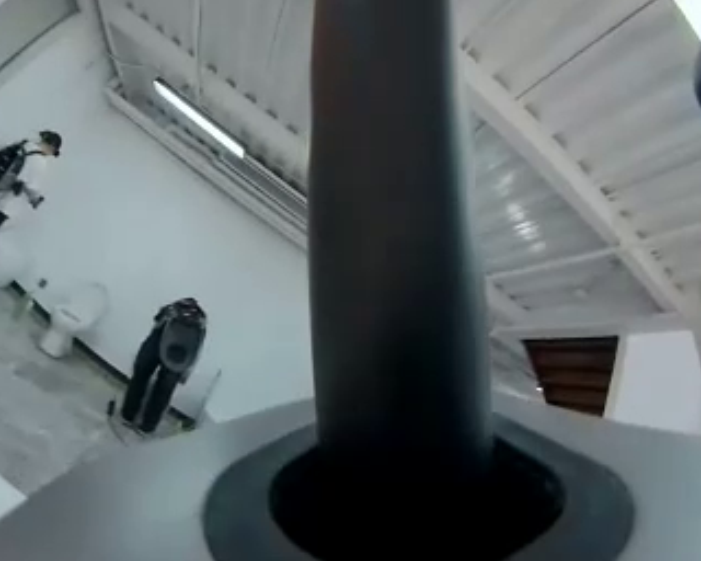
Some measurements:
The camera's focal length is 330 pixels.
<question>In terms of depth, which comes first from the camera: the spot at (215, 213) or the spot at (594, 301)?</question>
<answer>It looks like the spot at (594, 301) is nearer.</answer>
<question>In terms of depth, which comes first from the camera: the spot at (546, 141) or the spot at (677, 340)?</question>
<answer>It looks like the spot at (546, 141) is nearer.</answer>
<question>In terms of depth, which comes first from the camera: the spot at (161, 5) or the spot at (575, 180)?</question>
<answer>It looks like the spot at (575, 180) is nearer.</answer>
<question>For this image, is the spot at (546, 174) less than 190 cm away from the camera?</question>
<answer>Yes</answer>
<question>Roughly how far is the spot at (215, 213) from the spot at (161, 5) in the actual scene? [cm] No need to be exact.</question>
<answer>233 cm or so.</answer>
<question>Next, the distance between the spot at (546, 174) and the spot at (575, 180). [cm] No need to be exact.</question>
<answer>Best guess: 18 cm.</answer>
